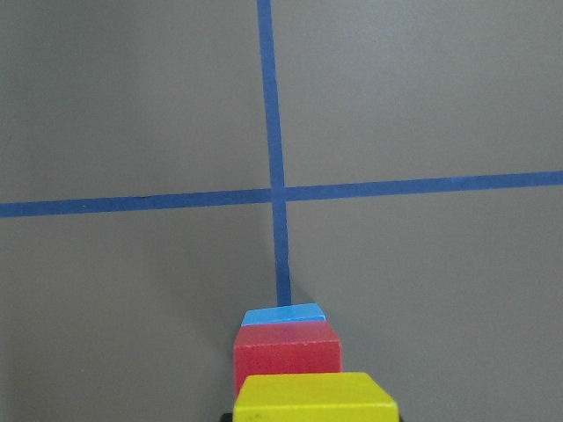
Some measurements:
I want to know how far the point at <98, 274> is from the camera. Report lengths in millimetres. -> Around 285mm.
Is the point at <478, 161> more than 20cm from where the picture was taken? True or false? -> True.
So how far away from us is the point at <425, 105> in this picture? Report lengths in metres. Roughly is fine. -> Around 0.29m.
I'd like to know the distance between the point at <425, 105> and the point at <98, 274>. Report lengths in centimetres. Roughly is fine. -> Around 26cm.
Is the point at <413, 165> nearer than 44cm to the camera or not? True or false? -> True.
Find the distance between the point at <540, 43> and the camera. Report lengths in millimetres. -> Around 293mm.
